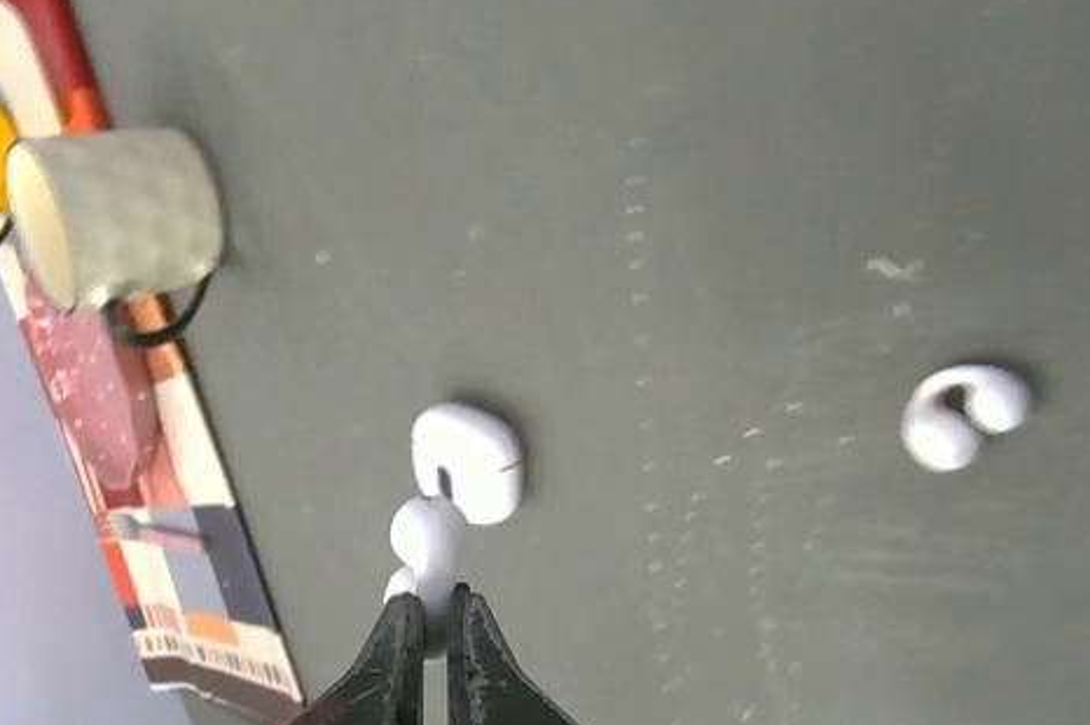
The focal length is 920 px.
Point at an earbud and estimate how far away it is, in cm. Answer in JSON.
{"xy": [941, 438], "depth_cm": 22.5}
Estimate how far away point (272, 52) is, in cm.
41.1
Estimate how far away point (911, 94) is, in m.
0.216
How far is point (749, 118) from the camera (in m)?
0.249
